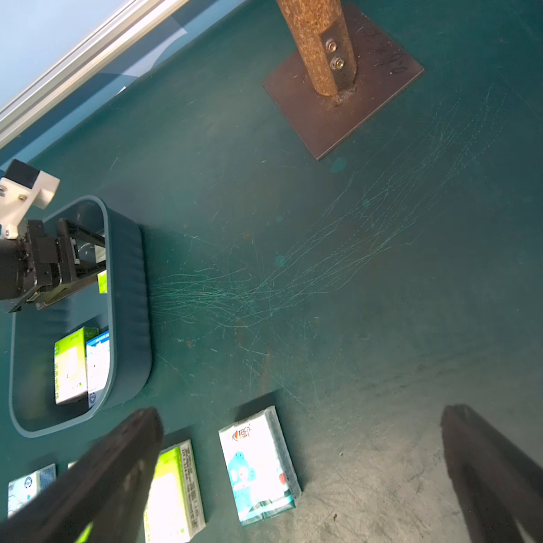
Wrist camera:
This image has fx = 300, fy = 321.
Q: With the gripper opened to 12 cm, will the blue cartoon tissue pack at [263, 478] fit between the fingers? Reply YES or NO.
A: YES.
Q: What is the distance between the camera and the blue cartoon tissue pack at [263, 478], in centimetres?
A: 26.8
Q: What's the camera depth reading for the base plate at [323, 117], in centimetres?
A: 36.3
